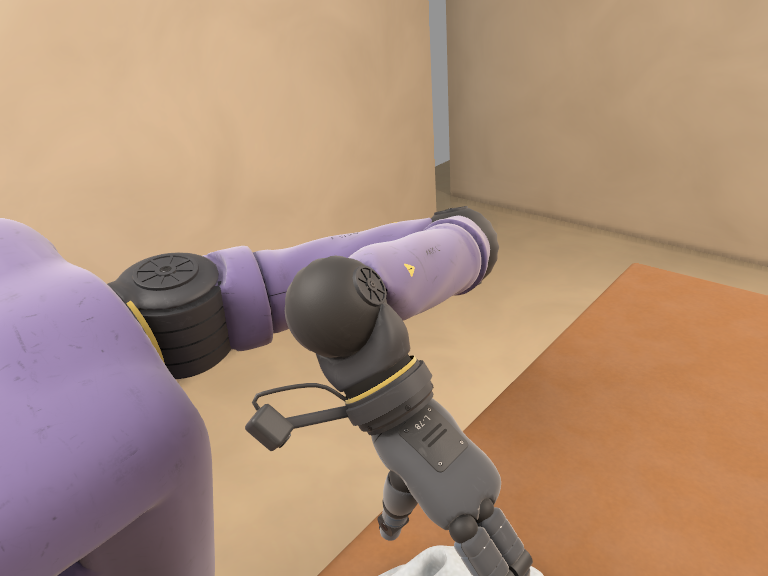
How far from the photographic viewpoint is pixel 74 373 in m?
0.430

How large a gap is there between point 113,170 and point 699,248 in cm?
234.4

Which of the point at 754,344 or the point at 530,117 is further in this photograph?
the point at 530,117

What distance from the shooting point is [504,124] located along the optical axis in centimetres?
293.4

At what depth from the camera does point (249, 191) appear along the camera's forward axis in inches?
80.22

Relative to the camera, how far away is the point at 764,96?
7.070 feet

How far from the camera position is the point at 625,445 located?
2.183ft

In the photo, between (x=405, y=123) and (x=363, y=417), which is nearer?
(x=363, y=417)

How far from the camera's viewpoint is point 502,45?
2762 mm

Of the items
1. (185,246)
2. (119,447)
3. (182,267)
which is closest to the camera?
(119,447)

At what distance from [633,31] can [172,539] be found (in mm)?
2546

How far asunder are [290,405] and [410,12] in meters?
1.652

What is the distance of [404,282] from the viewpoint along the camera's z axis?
1.393 feet

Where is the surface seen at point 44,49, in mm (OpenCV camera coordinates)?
(-852, -598, 1453)

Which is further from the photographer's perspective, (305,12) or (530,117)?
(530,117)

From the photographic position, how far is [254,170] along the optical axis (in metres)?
2.029

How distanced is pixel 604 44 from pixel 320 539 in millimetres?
2228

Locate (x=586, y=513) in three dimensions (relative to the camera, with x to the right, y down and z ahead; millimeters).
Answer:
(207, 230, 591)

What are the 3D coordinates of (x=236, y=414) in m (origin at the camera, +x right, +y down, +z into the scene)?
(-0.475, 0.407, 1.864)

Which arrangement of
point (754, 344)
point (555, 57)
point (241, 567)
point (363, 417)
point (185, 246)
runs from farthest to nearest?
point (555, 57)
point (185, 246)
point (241, 567)
point (754, 344)
point (363, 417)

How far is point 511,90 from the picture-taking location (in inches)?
111.39

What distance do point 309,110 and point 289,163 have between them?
0.686ft

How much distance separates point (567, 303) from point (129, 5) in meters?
1.781
